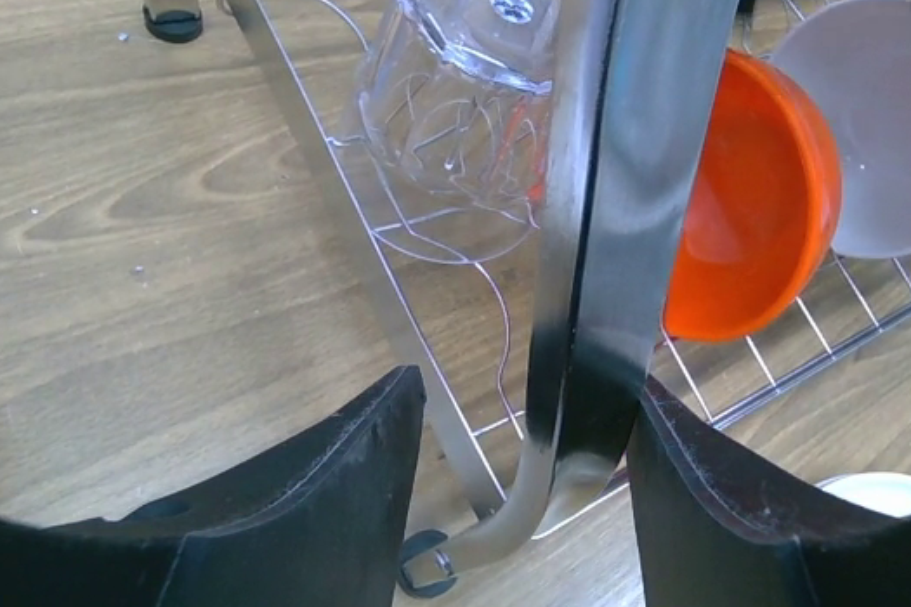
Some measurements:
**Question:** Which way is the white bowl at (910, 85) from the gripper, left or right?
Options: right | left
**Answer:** right

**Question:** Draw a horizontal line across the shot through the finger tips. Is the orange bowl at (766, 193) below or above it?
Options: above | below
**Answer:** above

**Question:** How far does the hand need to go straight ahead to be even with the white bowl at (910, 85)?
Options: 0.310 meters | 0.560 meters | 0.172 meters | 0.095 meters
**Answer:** 0.172 meters

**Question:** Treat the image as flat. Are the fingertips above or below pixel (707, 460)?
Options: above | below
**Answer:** above

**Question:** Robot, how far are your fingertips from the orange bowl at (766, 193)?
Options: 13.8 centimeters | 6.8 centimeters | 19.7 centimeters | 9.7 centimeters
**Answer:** 13.8 centimeters

